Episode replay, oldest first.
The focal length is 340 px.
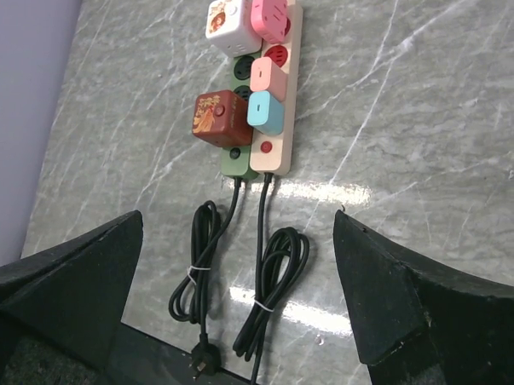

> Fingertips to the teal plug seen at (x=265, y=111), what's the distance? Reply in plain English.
Measured at the fingertips, my distance to the teal plug seen at (x=265, y=111) is 262 millimeters.
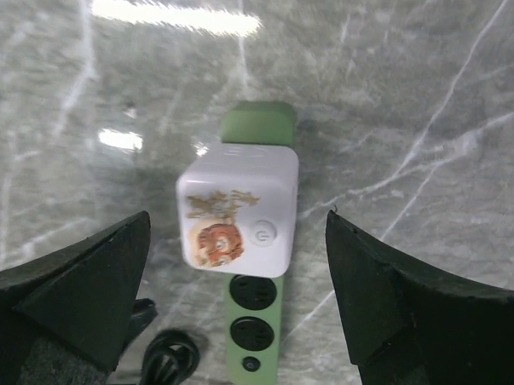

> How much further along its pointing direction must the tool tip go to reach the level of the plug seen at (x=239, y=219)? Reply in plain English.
Counting only the direction the gripper points, the plug seen at (x=239, y=219) is ahead of the jaw tips by 8 millimeters.
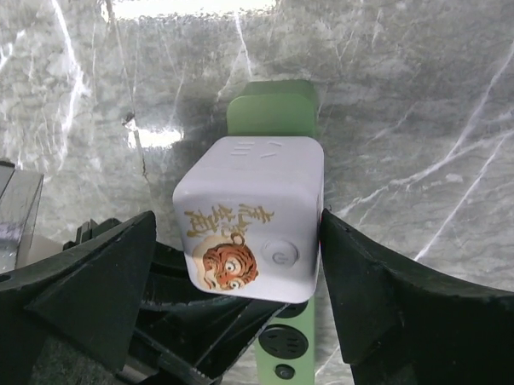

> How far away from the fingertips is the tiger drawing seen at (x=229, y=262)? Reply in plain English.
Straight-line range from the fingertips to the tiger drawing seen at (x=229, y=262): 19 millimeters.
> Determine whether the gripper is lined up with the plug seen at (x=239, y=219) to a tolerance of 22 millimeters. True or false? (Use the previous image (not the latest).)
true
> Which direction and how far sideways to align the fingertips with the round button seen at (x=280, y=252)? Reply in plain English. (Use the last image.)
I need to move sideways to line up with the round button seen at (x=280, y=252), and the move is 19 millimeters to the right.
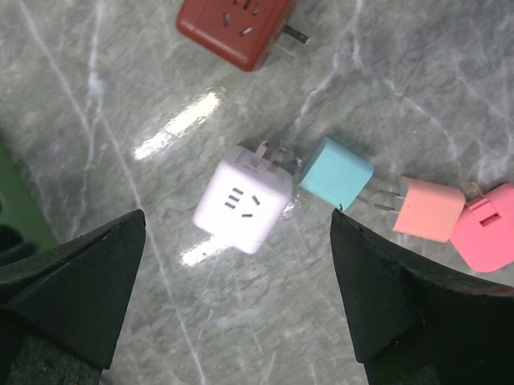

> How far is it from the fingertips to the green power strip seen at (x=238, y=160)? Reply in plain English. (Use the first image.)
The separation between the fingertips and the green power strip seen at (x=238, y=160) measures 306 millimeters.
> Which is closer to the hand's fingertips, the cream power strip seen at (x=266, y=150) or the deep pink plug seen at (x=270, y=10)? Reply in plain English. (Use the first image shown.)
From the fingertips, the nearer of the cream power strip seen at (x=266, y=150) and the deep pink plug seen at (x=270, y=10) is the cream power strip.
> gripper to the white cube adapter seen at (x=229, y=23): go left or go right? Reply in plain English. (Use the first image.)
Measured against the claw, the white cube adapter seen at (x=229, y=23) lies left.
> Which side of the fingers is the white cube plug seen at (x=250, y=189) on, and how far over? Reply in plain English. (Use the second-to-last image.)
The side offset from the fingertips to the white cube plug seen at (x=250, y=189) works out to 6 millimeters to the right.
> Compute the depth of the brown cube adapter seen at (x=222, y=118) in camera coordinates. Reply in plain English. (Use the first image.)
The brown cube adapter seen at (x=222, y=118) appears at a camera distance of 400 millimeters.
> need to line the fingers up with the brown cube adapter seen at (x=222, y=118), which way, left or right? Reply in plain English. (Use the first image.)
In the photo, the brown cube adapter seen at (x=222, y=118) is found to the left of the gripper.
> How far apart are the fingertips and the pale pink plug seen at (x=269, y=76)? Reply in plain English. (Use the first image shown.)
From the end effector fingertips to the pale pink plug seen at (x=269, y=76) it is 286 millimeters.
